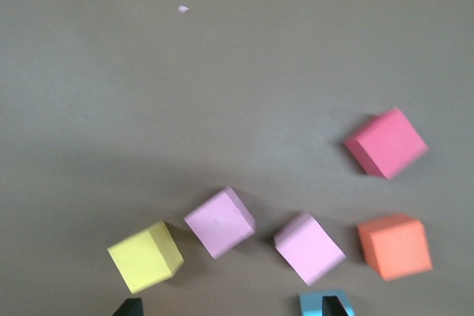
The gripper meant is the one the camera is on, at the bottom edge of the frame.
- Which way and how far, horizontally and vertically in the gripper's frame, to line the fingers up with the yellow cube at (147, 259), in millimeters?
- left by 119 mm / down by 50 mm
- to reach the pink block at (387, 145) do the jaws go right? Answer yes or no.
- yes
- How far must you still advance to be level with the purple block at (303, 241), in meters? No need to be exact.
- ~0.20 m
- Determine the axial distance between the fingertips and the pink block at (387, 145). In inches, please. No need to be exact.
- ~8 in
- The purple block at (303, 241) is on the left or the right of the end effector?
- right
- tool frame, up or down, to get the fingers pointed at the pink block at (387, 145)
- up
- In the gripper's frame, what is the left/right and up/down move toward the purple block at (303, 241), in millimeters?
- right by 72 mm / down by 26 mm
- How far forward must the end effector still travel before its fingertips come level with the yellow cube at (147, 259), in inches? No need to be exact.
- ~8 in
